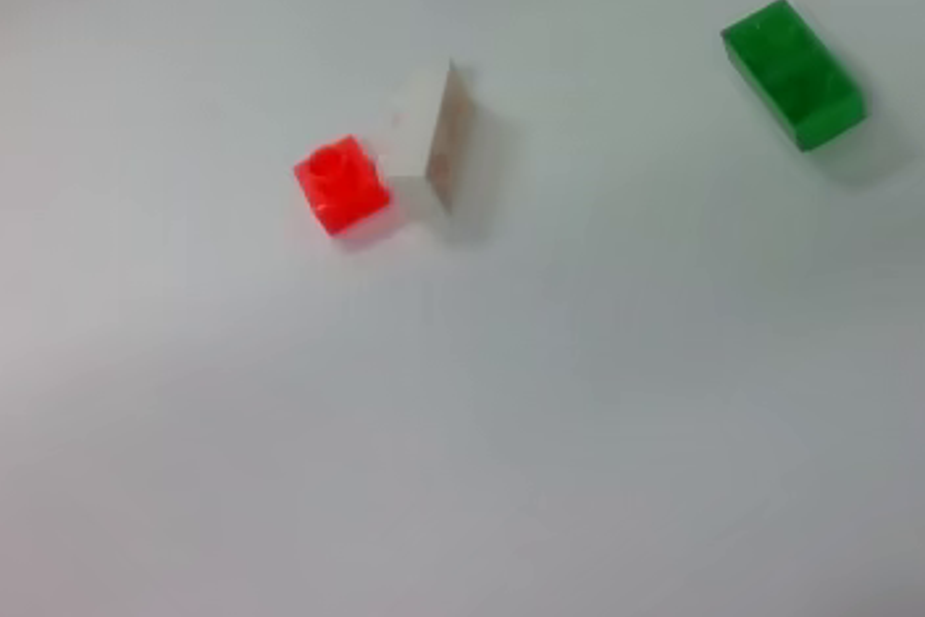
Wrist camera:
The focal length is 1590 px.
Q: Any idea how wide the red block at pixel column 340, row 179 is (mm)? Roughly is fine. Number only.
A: 16
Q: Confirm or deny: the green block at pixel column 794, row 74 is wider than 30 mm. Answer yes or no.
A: no
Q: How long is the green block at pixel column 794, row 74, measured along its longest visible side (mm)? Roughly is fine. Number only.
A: 32
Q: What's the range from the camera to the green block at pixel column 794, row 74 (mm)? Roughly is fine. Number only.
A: 322
